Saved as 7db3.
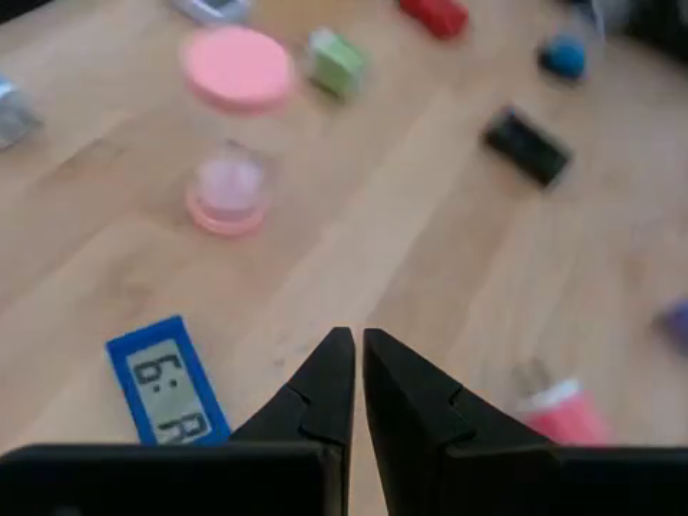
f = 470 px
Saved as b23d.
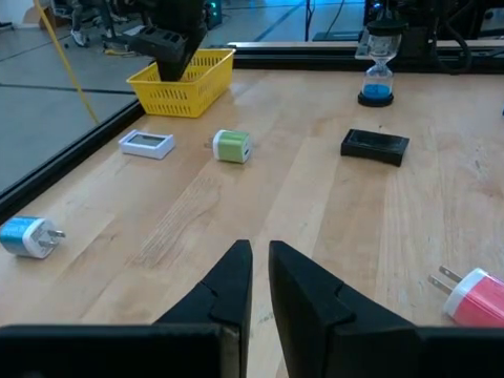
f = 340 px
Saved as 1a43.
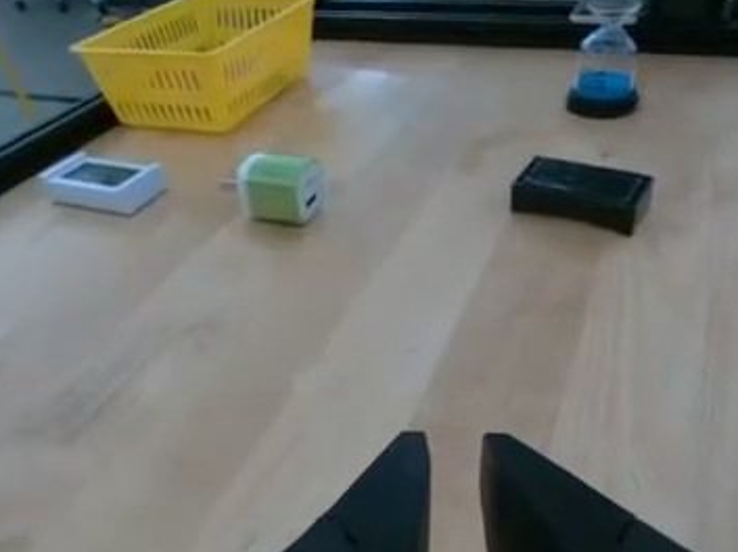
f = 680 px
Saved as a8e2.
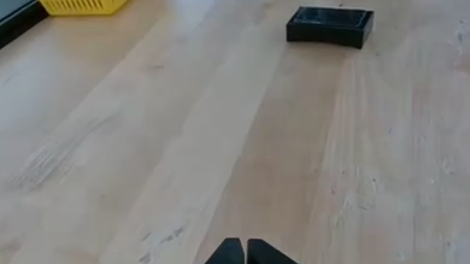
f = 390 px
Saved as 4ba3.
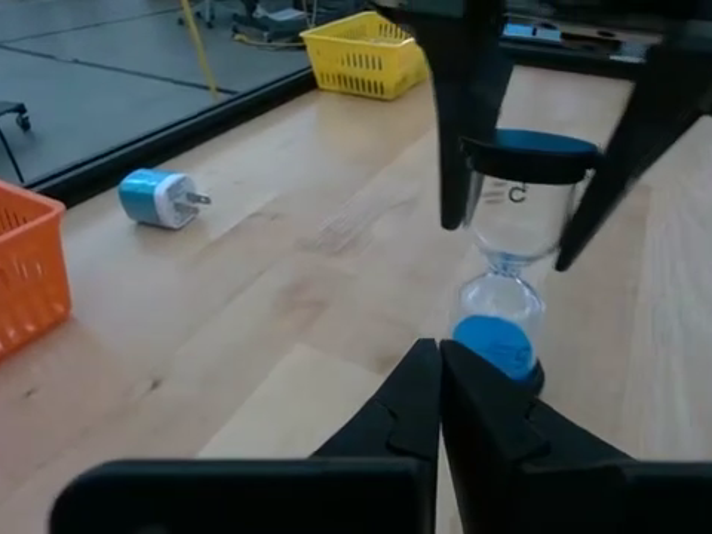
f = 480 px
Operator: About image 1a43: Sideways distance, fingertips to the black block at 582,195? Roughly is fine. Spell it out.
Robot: three inches to the right
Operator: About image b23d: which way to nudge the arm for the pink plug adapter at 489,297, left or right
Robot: right
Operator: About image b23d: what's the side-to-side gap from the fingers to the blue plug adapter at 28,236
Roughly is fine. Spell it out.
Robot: seven inches to the left
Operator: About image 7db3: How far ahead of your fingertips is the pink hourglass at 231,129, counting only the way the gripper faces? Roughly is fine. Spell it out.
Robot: eight inches
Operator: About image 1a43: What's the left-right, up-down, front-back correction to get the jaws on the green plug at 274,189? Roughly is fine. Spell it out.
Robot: three inches to the left, zero inches up, ten inches forward
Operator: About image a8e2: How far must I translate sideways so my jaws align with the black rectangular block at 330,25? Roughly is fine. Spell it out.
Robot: three inches to the right
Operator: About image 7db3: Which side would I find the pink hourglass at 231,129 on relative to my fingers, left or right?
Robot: left
